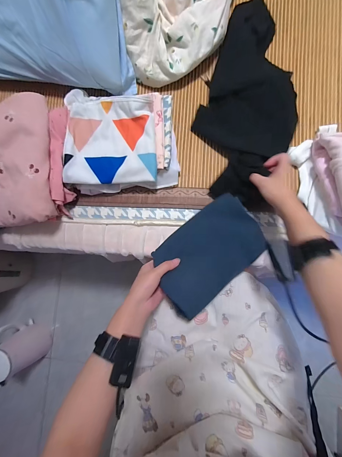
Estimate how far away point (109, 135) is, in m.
0.468
